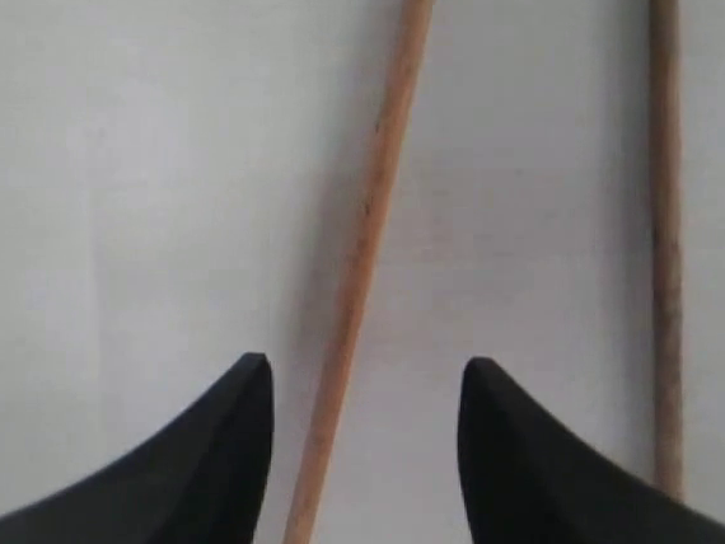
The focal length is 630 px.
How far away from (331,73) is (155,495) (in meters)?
0.100

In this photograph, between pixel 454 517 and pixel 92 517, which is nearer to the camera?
pixel 92 517

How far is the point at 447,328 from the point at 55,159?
9.9cm

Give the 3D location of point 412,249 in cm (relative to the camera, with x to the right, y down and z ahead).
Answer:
(1.2, -0.5, 15.0)

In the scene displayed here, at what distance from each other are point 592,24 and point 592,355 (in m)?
0.079

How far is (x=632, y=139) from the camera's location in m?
0.148

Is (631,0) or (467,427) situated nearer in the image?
(467,427)

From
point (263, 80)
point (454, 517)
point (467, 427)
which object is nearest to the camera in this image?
point (467, 427)

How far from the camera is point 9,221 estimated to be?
141 millimetres

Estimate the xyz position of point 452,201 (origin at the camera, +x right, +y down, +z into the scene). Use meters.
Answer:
(0.021, -0.017, 0.148)

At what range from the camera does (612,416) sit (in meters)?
0.164

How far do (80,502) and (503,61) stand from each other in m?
0.121

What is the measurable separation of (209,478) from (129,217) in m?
0.084

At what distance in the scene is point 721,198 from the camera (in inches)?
6.02

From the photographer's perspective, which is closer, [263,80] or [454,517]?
[263,80]

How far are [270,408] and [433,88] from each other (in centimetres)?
7.9

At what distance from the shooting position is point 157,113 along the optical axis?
5.45 inches

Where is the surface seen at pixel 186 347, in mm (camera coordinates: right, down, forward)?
(-42, 18, 151)

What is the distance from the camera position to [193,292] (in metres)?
0.148

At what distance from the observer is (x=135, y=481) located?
7.2 cm

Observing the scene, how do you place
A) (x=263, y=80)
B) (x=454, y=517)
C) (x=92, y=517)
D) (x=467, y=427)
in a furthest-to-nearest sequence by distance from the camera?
(x=454, y=517)
(x=263, y=80)
(x=467, y=427)
(x=92, y=517)

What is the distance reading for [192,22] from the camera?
135 millimetres

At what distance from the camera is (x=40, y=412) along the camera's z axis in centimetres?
15.2
